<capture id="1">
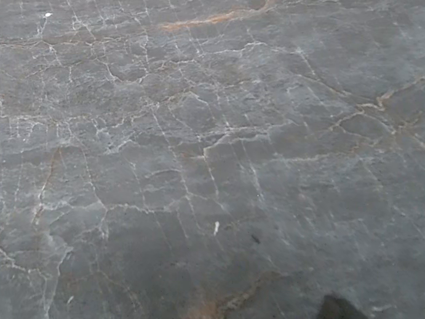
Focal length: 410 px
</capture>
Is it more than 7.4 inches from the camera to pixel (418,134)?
yes

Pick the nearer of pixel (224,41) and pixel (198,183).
pixel (198,183)

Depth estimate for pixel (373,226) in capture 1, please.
8.8 inches

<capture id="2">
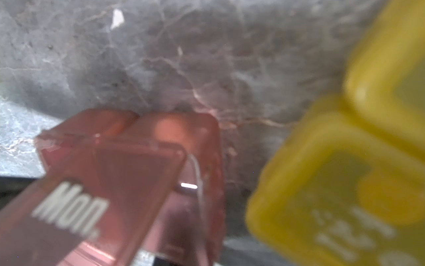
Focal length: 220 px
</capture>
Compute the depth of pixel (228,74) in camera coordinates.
2.4 inches

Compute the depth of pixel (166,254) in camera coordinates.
2.8 inches

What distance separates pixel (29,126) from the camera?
4.1 inches

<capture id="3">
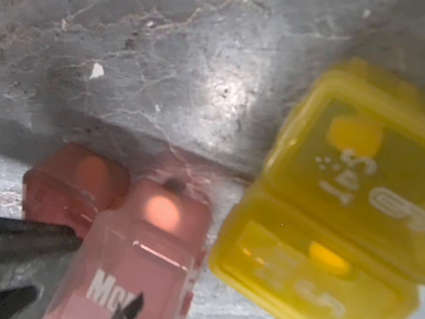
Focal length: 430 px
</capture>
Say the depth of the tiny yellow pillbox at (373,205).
3.8 inches

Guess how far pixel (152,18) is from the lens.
4.6 inches

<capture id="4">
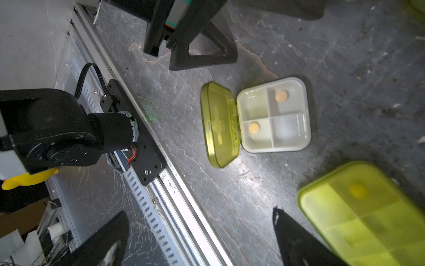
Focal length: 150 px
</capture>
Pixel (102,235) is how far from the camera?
2.8 inches

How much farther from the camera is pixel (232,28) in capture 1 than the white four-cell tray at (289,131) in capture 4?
4.8 inches

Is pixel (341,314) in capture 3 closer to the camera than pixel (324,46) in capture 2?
no

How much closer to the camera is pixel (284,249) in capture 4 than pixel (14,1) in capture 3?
1.7 inches

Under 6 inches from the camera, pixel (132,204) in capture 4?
no

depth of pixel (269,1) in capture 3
4.2 inches

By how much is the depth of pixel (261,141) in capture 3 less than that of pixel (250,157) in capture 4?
2.4 inches

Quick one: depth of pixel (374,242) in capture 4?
5.0 inches

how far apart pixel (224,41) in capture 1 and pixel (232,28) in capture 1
0.6 inches

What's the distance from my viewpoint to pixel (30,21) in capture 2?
2.8 inches

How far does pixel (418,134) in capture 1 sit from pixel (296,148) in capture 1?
2.7 inches

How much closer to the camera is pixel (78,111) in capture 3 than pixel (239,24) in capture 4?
1.5 inches

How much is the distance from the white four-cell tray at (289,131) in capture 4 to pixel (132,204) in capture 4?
12.4 inches

